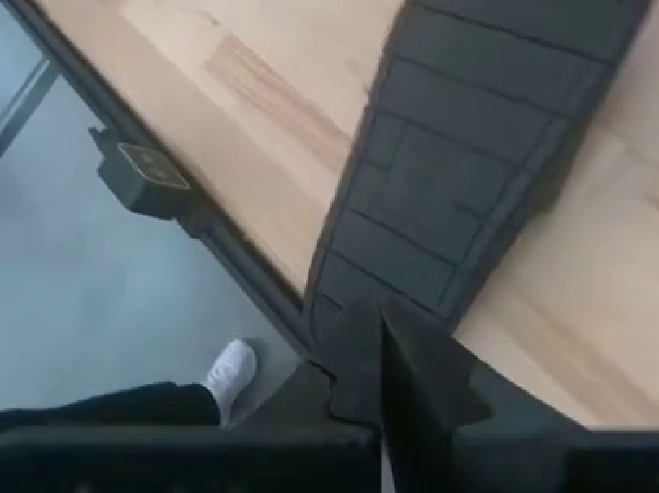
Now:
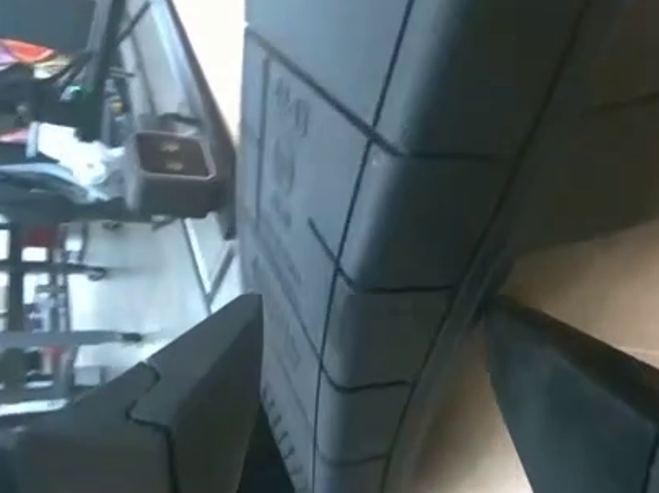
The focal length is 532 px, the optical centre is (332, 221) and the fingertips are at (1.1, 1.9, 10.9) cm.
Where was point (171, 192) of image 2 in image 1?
[162, 196]
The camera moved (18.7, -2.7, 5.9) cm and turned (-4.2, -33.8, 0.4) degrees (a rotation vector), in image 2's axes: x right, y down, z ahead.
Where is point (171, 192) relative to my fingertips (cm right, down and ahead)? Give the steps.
Same point in image 1: (162, 196)
Lens distortion: small
Corrected for the turn = (162, 196) rotated by (4.2, 33.8, -0.4) degrees = (485, 156)
Parallax in x = 485 - 171 = 314 px
Pixels from centre = 485 - 332 = 153 px
Depth = (focal length * move right - pixels from centre * move ahead) / parallax = (532 * 18.7 - 153 * 5.9) / 314 = (9948.4 - 902.7) / 314 = 9045.7 / 314 = 28.8 cm
Right of the camera = (x - centre x) * depth / focal length = (171 - 332) * 28.8 / 532 = -8.7 cm
Down from the camera = (y - centre y) * depth / focal length = (192 - 221) * 28.8 / 532 = -1.6 cm
From the fingertips = (right, down, depth) - fingertips = (-8.7, -1.6, 28.8) - (1.1, 1.9, 10.9) = (-9.8, -3.5, 17.9) cm
If I closed now, would that point be between the fingertips? no
